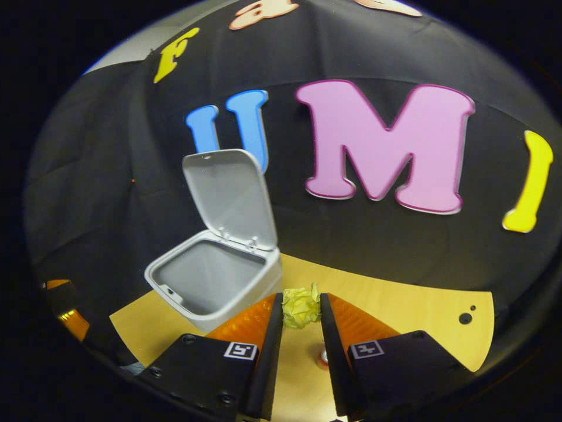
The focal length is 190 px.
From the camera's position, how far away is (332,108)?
308mm

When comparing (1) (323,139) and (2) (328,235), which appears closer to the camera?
(1) (323,139)

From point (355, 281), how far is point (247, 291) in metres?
0.430

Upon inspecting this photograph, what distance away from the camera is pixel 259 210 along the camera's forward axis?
270mm

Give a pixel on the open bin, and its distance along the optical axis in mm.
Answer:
(209, 282), 382 mm

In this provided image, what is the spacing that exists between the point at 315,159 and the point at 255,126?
6.90 inches

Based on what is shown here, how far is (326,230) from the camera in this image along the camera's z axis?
0.498m

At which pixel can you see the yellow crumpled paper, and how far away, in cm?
(300, 310), 10.8 cm

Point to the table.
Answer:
(414,299)

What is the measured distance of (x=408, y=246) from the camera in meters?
0.387

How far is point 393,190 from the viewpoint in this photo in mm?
338

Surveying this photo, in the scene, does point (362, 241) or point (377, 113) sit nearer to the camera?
point (377, 113)

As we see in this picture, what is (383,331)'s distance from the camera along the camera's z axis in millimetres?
64

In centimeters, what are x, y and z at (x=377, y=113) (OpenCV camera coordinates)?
(17.8, -21.2, 27.0)

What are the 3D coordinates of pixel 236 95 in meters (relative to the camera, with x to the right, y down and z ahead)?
(-0.121, -0.338, 0.384)

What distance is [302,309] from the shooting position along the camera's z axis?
0.108 m

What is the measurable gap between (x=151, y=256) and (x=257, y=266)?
0.773 metres

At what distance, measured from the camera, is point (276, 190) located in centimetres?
49.7

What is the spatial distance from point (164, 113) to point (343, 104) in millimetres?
584

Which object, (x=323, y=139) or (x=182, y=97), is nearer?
(x=323, y=139)
